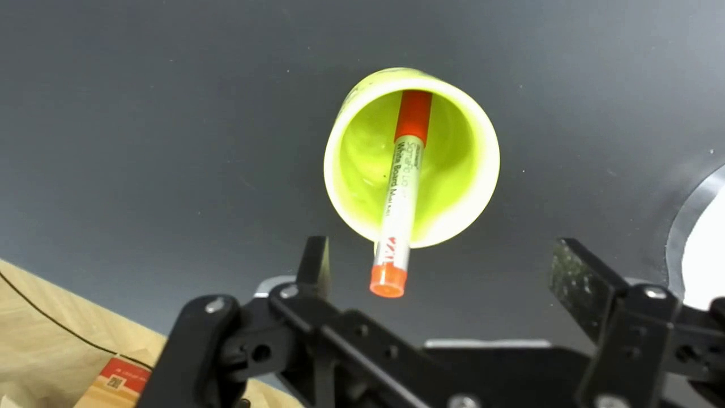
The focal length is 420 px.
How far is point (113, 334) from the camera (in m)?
1.322
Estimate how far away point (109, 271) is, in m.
0.337
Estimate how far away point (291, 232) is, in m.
0.322
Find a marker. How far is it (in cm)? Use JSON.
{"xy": [388, 276], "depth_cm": 19.1}
